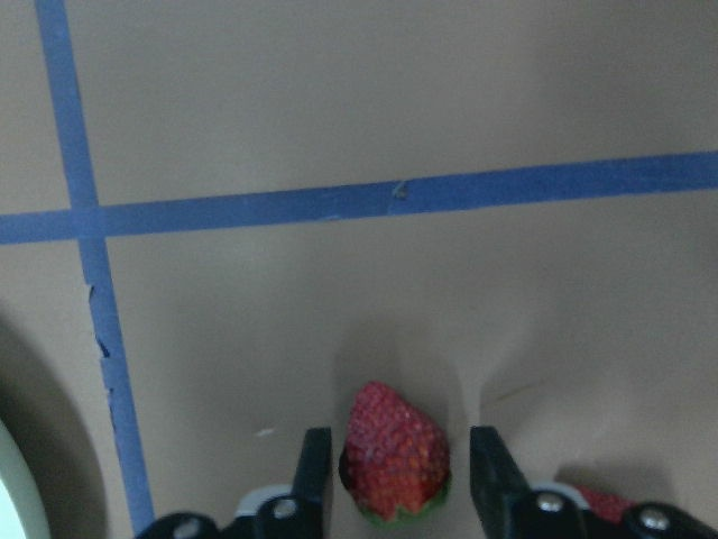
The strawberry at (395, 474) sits 13.8 cm from the camera.
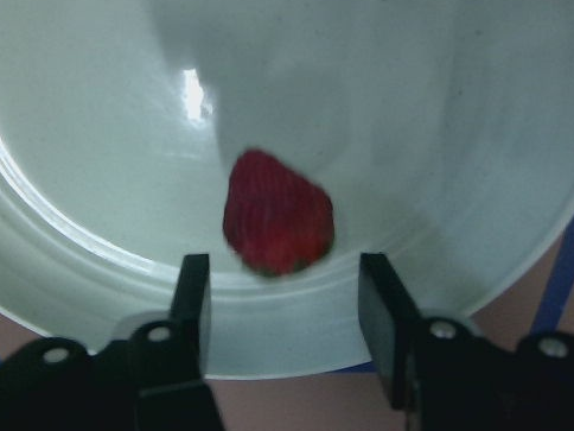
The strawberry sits 15.2 cm from the camera.
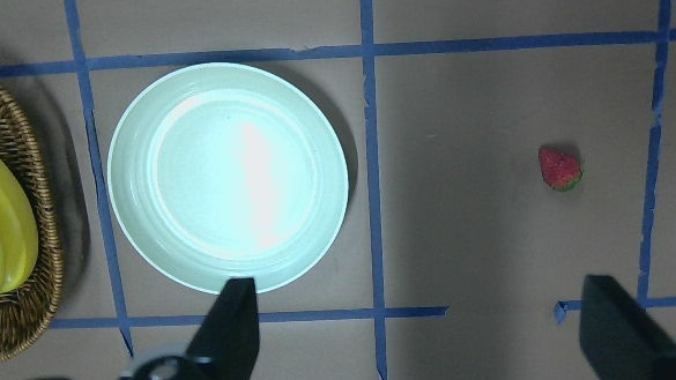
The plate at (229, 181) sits 46.0 cm from the camera.
